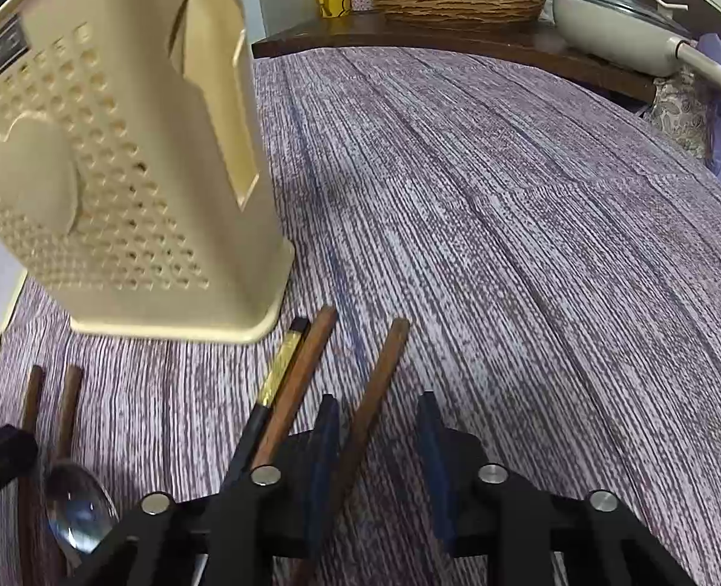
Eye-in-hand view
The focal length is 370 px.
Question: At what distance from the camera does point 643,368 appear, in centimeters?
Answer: 12 centimeters

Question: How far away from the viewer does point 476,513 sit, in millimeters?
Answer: 66 millimeters

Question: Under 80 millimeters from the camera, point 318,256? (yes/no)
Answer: No

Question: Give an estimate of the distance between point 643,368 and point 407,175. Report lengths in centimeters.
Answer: 17 centimeters

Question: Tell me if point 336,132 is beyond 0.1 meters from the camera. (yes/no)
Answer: Yes

